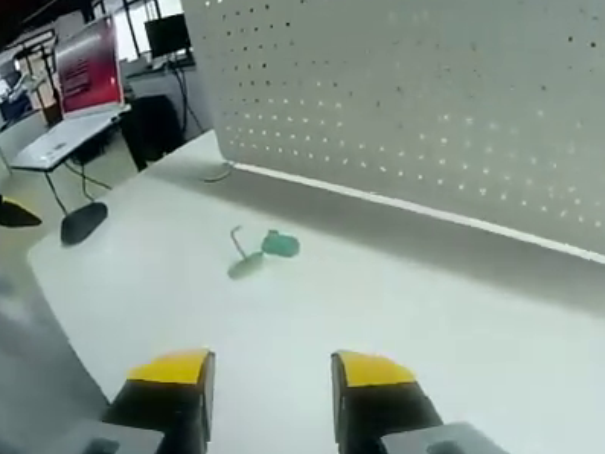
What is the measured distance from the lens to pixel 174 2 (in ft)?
13.032

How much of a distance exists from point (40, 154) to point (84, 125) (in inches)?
5.33

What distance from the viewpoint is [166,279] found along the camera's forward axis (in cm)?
35.2

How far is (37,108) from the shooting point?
124.70 inches

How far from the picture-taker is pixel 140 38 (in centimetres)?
451.3

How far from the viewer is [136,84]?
8.173 feet

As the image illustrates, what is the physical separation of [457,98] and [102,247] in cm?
49.9

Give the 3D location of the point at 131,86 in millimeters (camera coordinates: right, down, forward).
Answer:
(-1625, -1350, 2575)

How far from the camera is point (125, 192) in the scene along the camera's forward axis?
1.777 feet

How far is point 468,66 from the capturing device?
0.253 metres

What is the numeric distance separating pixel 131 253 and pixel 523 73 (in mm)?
506

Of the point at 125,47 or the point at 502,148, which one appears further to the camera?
the point at 125,47

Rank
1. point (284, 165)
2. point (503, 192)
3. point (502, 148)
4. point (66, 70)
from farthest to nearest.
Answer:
point (66, 70) → point (284, 165) → point (503, 192) → point (502, 148)

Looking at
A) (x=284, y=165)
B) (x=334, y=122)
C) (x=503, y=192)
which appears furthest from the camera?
(x=284, y=165)

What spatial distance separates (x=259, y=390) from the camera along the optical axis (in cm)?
23.7

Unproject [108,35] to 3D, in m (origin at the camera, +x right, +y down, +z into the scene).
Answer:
(-0.437, -0.438, 0.546)

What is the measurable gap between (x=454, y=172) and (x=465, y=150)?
3.2 centimetres

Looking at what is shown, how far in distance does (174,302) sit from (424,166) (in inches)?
12.48

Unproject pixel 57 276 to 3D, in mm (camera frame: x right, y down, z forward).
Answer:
(-355, 81, 370)

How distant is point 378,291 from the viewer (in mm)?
305

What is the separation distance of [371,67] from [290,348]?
0.957ft

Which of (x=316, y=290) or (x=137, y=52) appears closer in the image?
(x=316, y=290)

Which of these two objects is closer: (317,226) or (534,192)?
(534,192)
